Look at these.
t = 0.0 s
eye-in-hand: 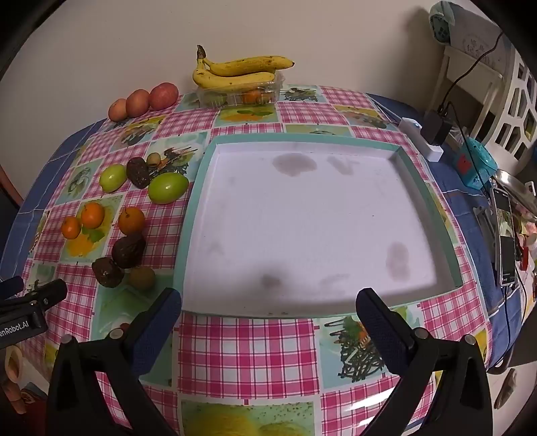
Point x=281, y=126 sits 315 mm from the camera.
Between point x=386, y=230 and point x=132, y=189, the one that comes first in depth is point x=386, y=230.
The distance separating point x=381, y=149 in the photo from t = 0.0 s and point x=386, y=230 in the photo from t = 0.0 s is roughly 147 mm.
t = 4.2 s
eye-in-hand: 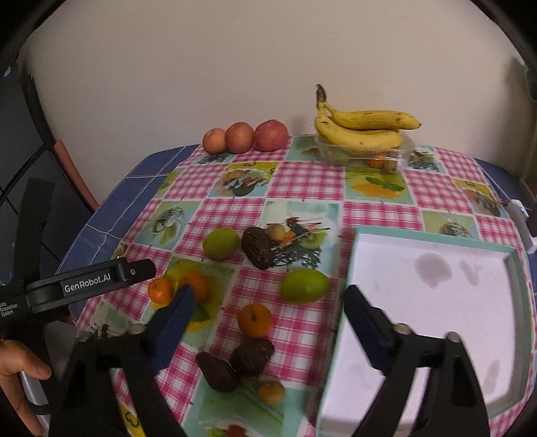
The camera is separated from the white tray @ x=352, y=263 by 208 mm.
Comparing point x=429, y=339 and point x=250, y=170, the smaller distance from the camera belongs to point x=429, y=339.
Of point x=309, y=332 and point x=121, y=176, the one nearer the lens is point x=309, y=332.
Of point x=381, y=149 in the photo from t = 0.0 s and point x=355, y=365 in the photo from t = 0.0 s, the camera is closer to point x=355, y=365 in the photo from t = 0.0 s.
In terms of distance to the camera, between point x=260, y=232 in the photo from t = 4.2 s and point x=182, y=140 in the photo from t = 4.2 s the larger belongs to point x=182, y=140 in the photo from t = 4.2 s.
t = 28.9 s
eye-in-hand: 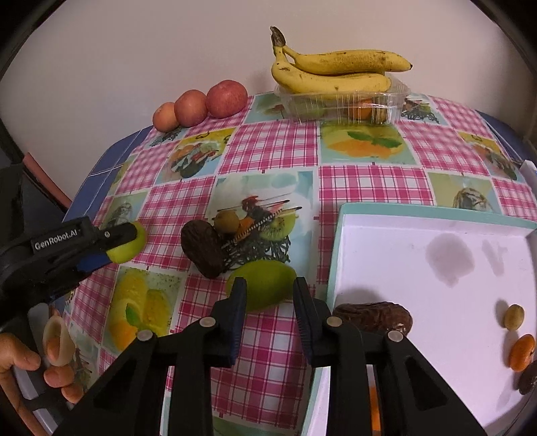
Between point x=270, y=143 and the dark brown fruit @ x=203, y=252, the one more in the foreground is the dark brown fruit @ x=203, y=252.
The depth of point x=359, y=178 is 192 mm.
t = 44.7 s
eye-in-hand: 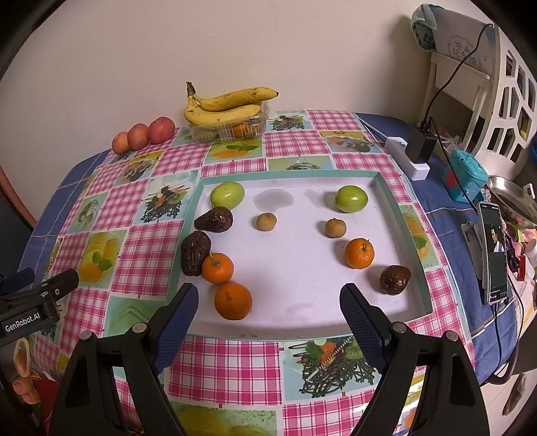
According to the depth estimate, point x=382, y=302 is 204 mm from the camera.
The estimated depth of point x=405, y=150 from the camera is 324 mm.
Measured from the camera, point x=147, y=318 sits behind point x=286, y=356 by 30 mm.
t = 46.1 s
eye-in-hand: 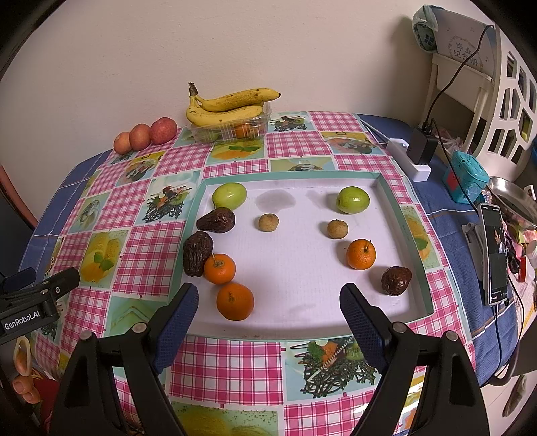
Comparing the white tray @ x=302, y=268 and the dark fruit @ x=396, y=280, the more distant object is the white tray.
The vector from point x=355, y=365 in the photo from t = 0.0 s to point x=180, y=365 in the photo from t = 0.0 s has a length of 157 mm.
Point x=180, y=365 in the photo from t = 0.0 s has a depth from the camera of 145 mm.
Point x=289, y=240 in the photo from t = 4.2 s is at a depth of 279 mm.
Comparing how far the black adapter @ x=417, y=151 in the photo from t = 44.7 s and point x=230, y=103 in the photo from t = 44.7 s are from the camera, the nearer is the black adapter @ x=417, y=151 in the photo from t = 44.7 s.
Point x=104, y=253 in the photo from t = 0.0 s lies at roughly 206 mm from the camera.
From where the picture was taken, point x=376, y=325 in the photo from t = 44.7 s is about 71 mm away.
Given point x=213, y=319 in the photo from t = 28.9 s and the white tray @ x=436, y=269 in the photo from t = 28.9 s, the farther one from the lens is the white tray @ x=436, y=269 in the photo from t = 28.9 s.
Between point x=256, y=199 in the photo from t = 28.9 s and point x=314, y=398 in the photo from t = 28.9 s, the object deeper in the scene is point x=256, y=199 in the photo from t = 28.9 s.
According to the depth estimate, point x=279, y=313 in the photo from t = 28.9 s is 155 mm from the camera.
